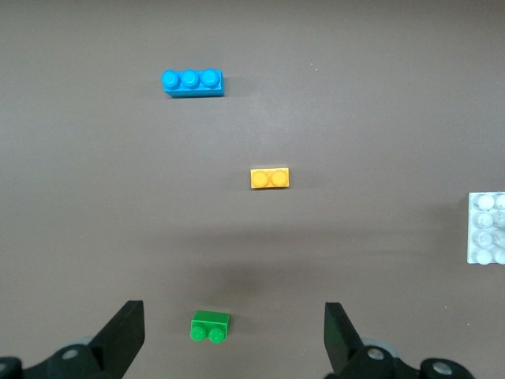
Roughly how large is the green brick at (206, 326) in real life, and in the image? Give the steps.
Actual size ≈ 6.4 cm
Edge pixels: (191, 325), (228, 329)
Size in the image = √((228 - 191)² + (329 - 325)²) = 37 px
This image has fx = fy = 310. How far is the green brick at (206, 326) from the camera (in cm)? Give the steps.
Depth = focal length × actual size / size in the image = 310 × 6.4 / 37 = 53.6 cm
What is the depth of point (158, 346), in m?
0.575
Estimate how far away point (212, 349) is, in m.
0.573
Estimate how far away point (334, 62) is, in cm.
51.9
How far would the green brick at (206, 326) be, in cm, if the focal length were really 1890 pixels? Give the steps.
Depth = focal length × actual size / size in the image = 1890 × 6.4 / 37 = 326.9 cm
